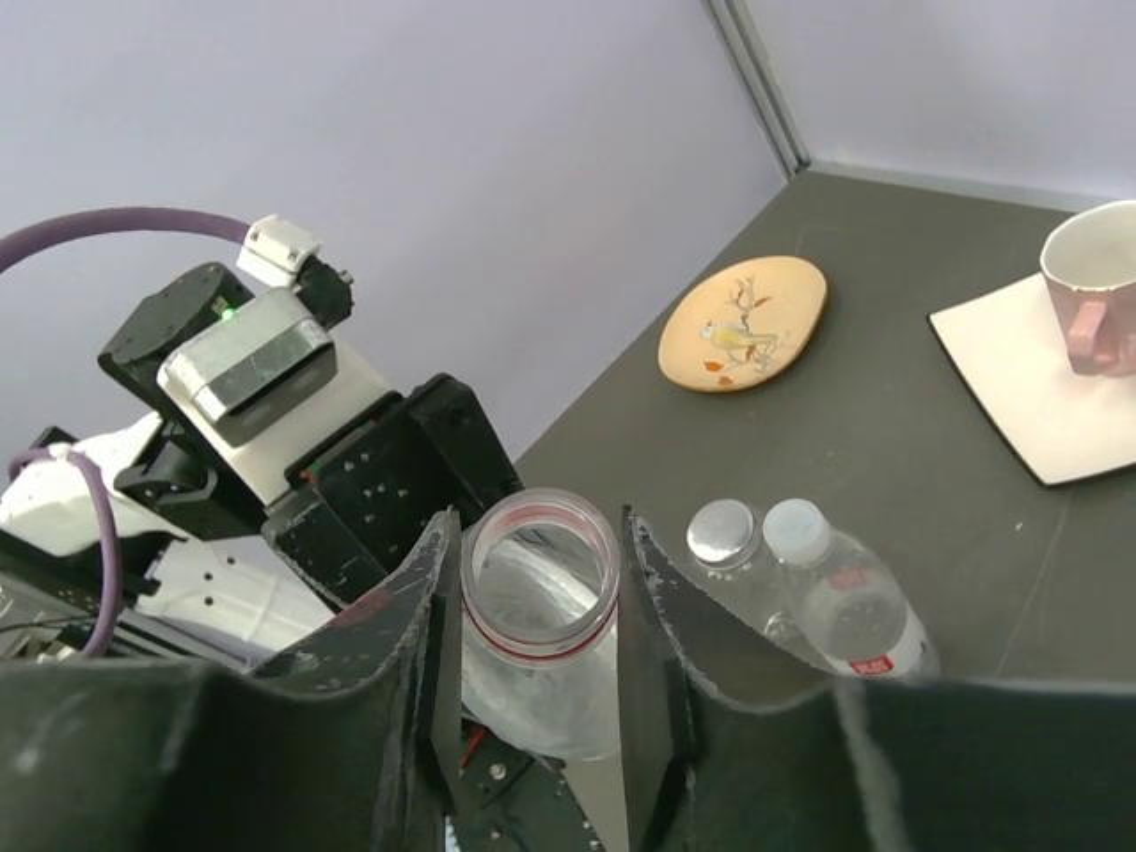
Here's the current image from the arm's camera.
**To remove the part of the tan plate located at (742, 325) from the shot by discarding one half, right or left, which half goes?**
right

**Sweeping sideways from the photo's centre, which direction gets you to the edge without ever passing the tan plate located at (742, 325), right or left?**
left

